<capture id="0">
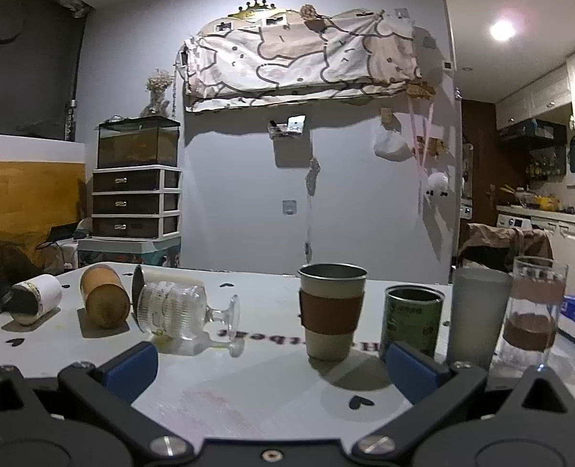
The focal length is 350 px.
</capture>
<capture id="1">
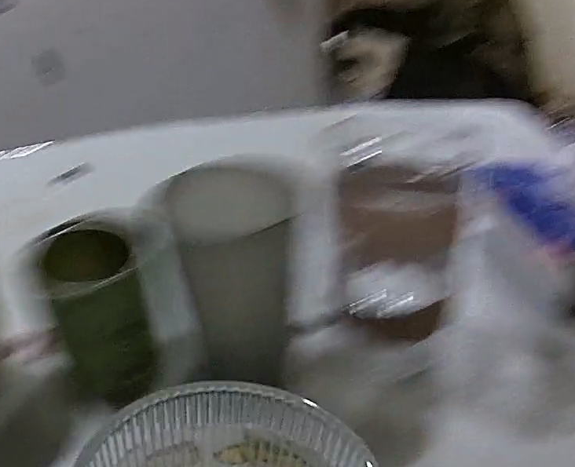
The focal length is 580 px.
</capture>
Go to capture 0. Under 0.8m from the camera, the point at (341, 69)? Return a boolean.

false

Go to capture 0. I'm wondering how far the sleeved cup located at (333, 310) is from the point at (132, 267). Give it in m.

0.63

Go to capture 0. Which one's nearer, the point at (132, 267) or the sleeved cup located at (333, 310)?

sleeved cup located at (333, 310)

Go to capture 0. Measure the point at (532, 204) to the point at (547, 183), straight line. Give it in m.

0.43

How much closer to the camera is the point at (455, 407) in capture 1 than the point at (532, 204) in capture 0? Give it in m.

2.16

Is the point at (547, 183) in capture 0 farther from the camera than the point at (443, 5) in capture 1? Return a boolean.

true

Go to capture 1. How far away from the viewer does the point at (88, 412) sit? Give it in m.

0.31

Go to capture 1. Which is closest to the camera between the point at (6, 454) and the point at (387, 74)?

point at (6, 454)

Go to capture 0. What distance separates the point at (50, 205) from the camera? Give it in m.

1.31

